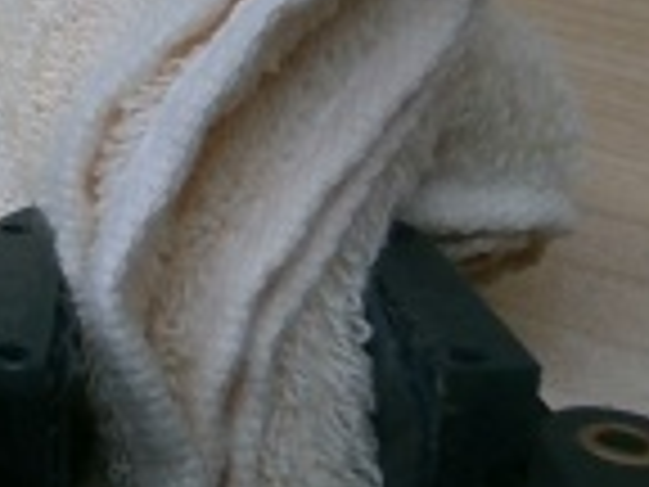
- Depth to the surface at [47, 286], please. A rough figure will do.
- 3 in
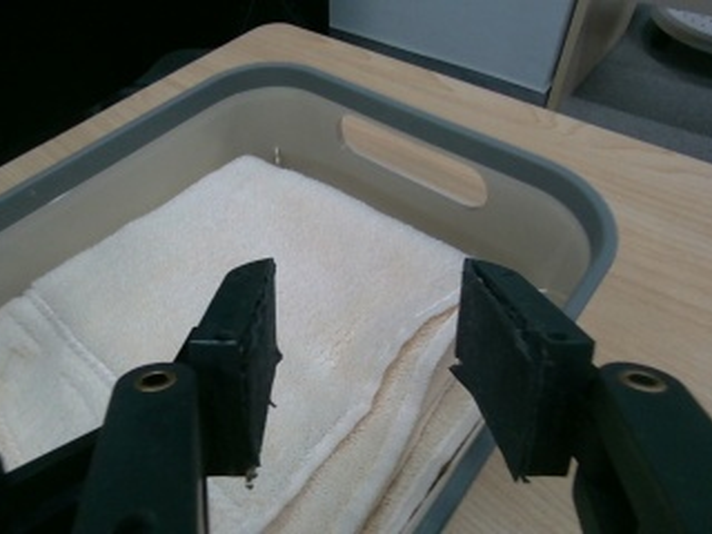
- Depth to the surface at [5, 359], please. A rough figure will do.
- 7 in
